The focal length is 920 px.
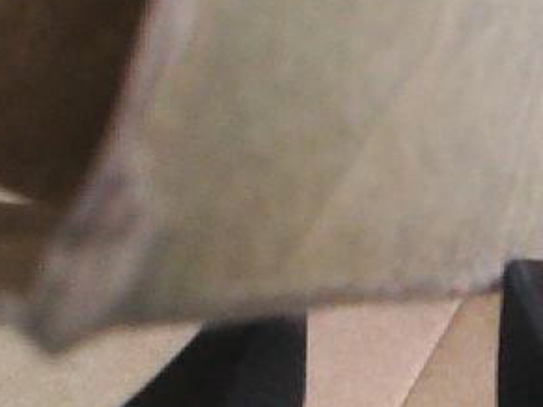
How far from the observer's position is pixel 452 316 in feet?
0.741

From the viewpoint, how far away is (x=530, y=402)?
0.100m

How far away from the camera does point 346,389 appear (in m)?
0.239

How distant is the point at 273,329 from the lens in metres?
0.102

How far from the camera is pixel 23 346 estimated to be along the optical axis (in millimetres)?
289
